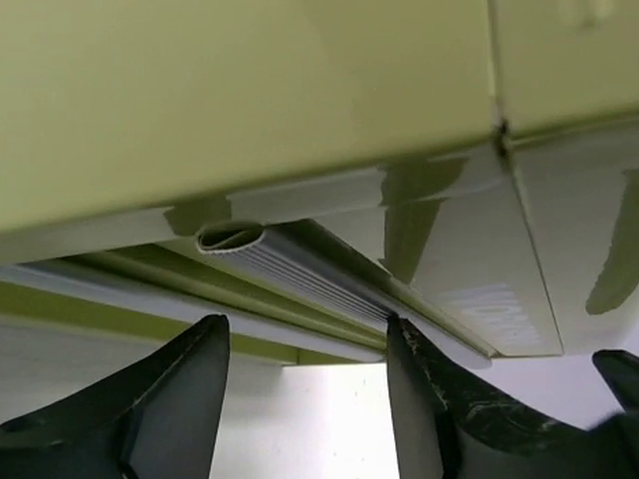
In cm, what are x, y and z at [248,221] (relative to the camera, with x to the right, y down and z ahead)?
(-1.0, -0.3, 7.9)

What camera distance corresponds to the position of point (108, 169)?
0.077 metres

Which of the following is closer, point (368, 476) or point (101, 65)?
point (101, 65)

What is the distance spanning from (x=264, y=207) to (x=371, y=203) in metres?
0.015

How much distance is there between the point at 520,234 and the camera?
0.291 feet

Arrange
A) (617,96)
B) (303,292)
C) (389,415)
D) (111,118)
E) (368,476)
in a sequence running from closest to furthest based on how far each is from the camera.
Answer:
(617,96) → (111,118) → (303,292) → (368,476) → (389,415)

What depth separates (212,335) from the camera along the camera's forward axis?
126 mm

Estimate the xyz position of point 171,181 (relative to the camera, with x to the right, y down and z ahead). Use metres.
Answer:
(-0.020, -0.008, 0.072)

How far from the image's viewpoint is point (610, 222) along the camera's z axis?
3.27 inches

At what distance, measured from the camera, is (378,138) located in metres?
0.061

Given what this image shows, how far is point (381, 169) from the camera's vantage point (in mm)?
62

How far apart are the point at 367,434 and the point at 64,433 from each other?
45.6cm

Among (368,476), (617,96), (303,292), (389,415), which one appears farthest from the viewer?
(389,415)

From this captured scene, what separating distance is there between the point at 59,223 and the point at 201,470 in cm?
6.4

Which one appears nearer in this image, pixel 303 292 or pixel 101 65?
pixel 101 65

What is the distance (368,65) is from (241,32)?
0.062ft

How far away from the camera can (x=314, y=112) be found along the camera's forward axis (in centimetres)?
6.4

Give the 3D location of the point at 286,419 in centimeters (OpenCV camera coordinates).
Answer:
(-2.2, 12.2, 35.9)

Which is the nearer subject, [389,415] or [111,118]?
[111,118]

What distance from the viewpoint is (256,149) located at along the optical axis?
67 mm

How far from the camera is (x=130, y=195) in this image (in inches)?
2.94

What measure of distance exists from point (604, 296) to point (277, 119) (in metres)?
0.109

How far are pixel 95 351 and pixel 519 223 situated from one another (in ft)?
0.634
